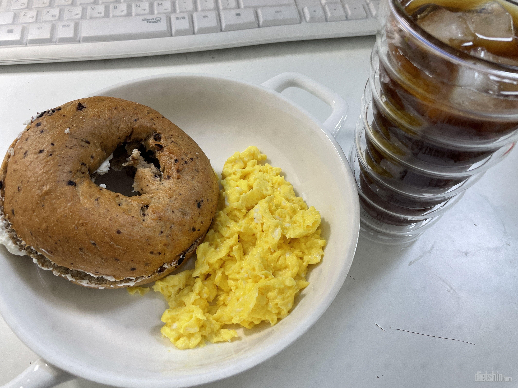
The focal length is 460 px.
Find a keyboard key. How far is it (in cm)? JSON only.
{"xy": [124, 29], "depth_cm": 38.4}
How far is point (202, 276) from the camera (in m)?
0.278
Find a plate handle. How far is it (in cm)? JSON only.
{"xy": [316, 92], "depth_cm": 33.1}
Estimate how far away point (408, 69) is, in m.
0.214
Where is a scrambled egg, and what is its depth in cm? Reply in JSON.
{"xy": [244, 257], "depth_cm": 28.3}
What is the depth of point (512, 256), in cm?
30.4
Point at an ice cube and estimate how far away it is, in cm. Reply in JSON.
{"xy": [445, 24], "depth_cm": 22.0}
